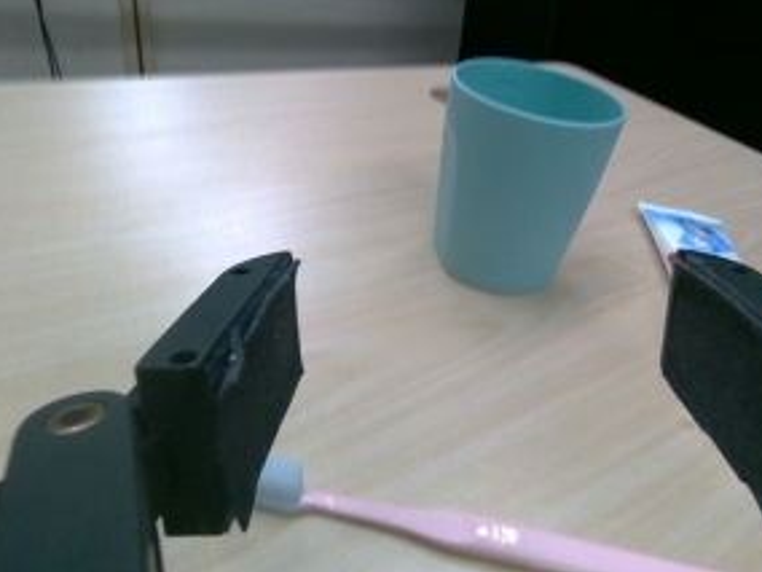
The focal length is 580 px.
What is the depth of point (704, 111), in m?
1.273
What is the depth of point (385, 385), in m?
0.243
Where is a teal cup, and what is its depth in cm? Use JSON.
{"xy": [535, 122], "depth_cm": 24.6}
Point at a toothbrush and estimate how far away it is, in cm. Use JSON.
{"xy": [484, 538], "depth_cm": 19.4}
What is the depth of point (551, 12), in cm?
141.7
